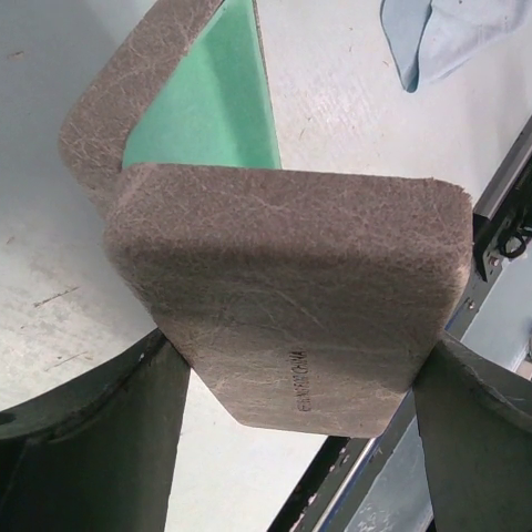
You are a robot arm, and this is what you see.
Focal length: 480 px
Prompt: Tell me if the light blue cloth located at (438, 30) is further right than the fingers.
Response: yes

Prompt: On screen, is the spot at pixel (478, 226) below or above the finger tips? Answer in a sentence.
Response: The spot at pixel (478, 226) appears above the finger tips in the photo.

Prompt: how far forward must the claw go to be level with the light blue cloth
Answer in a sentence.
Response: Counting only the direction the gripper points, the light blue cloth is ahead of the jaw tips by 20.6 cm.

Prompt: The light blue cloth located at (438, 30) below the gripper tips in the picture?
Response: No.

